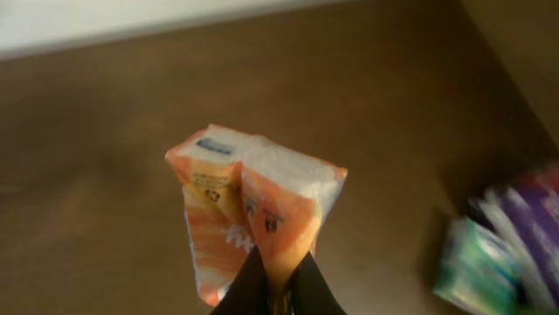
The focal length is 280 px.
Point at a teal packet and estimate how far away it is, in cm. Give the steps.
Pixel: (476, 257)
Edges: (439, 258), (520, 277)
Apparent size = √((520 - 439)² + (277 - 258)²) = 83 px
Physical size ≈ 8.1 cm
Distance from the camera = focal length × physical size / apparent size = 280 × 8.1 / 83 = 27.3 cm
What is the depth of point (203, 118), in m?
0.253
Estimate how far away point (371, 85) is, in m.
0.323
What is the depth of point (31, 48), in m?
0.233
